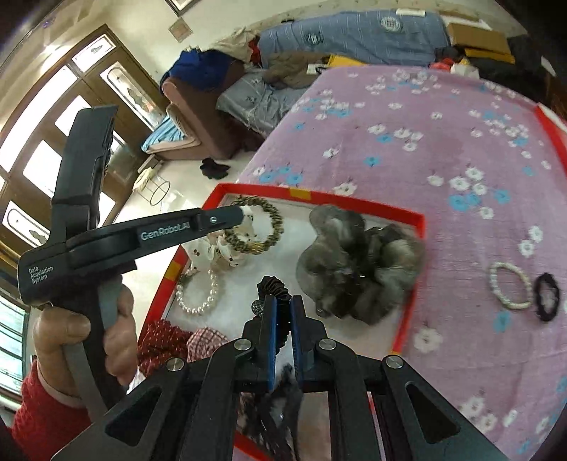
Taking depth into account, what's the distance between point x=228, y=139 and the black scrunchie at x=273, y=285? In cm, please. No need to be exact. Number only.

184

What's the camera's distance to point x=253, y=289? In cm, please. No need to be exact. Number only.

23

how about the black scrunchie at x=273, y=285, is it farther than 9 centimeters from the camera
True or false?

true

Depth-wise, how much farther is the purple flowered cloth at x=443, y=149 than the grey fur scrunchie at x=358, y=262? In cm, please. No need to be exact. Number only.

6

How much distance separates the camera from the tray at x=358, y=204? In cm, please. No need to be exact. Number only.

21

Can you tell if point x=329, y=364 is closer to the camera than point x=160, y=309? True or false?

true

